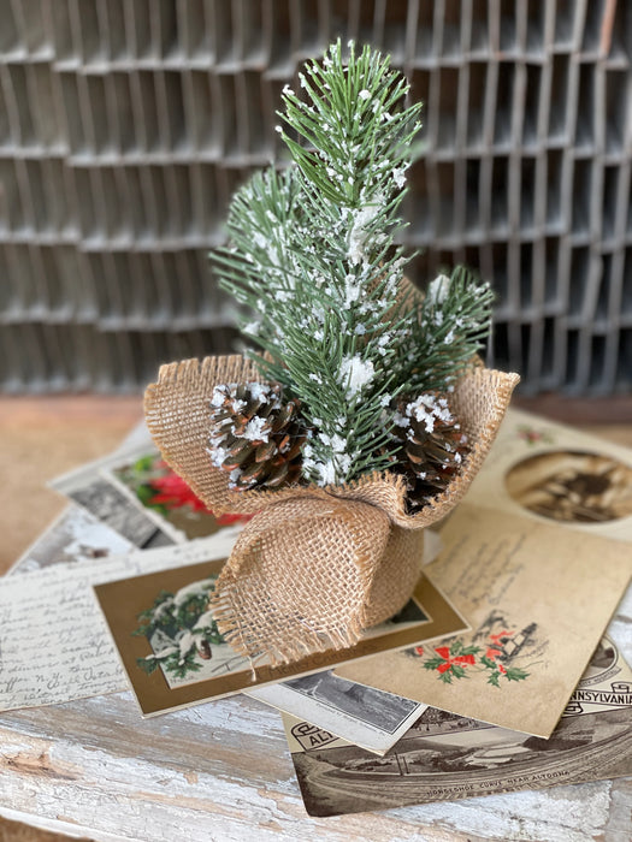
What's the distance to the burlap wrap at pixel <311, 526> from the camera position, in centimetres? Somewhere near 49.7 cm.
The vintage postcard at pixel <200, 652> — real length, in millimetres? 140 mm.
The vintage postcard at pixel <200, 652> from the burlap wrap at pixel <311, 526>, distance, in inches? Roughly 2.9 in in a straight line.
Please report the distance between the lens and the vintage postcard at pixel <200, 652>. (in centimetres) Roughly 52.4 cm from the viewpoint.
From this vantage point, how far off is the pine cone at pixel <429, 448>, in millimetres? It's 480 mm away.
